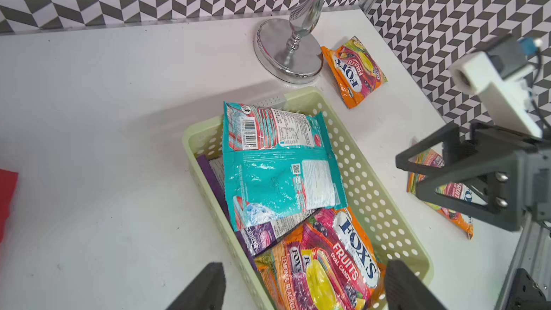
- If you guide a person sharing the camera's view toward the pale green perforated plastic basket at (394,240) by clock directions, with 12 straight ahead, is it closer to 9 o'clock or 3 o'clock?
- 3 o'clock
- If the photo were mistakenly rotated 180 degrees and then flipped left-to-right, which side of centre would the pale green perforated plastic basket at (394,240) be on, left or right?
- right
